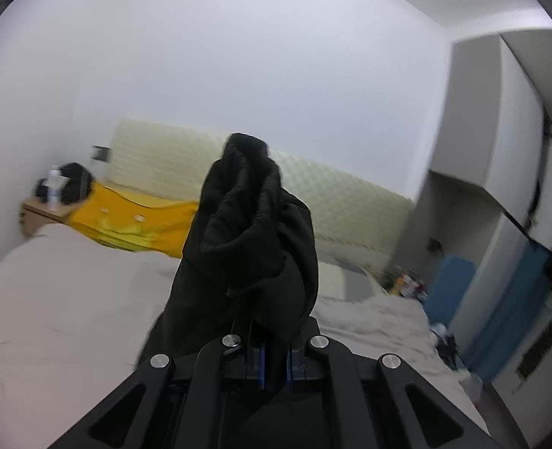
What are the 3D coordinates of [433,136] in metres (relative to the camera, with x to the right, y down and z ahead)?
(1.001, -0.574, 1.179)

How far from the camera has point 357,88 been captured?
1.092 metres

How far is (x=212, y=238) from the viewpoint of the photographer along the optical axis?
0.092 meters

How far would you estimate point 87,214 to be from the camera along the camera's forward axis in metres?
0.834

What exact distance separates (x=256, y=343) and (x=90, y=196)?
1.282 metres

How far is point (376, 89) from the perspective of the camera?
109.9 centimetres

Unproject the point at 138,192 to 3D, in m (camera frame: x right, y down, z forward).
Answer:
(-0.716, -0.171, 1.067)

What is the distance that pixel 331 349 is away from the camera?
7.3 centimetres

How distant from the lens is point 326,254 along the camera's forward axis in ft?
4.161

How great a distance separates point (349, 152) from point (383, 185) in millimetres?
298

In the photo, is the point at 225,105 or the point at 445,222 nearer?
the point at 225,105

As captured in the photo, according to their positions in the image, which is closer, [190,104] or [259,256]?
[259,256]

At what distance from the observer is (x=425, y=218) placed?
131.5 cm

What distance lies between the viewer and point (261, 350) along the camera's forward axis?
3.07 inches

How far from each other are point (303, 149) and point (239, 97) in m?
0.432

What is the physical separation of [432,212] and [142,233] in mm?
1665

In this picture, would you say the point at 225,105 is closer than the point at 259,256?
No
